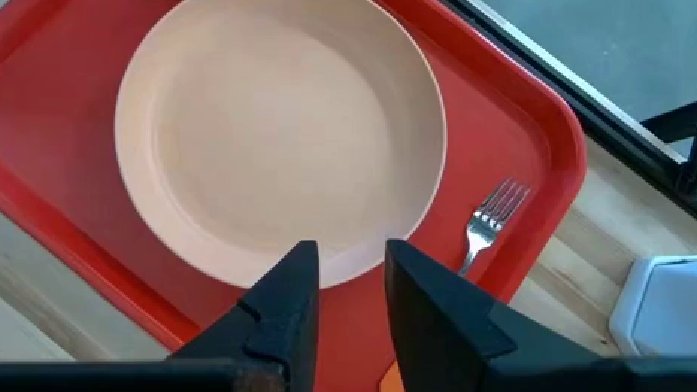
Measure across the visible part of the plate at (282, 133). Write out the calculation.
True size ≈ 25.2 cm
Edges: (115, 130), (445, 130)
Apparent size = 445 − 115 = 330 px
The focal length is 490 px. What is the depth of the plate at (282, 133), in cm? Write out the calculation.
Depth = focal length × true size ÷ apparent size = 490 × 25.2 ÷ 330 = 37.4 cm
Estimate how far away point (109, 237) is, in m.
0.37
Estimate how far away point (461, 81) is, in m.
0.43
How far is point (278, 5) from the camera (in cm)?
40.5
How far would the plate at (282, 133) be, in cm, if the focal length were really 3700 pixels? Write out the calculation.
Depth = focal length × true size ÷ apparent size = 3700 × 25.2 ÷ 330 = 282.5 cm
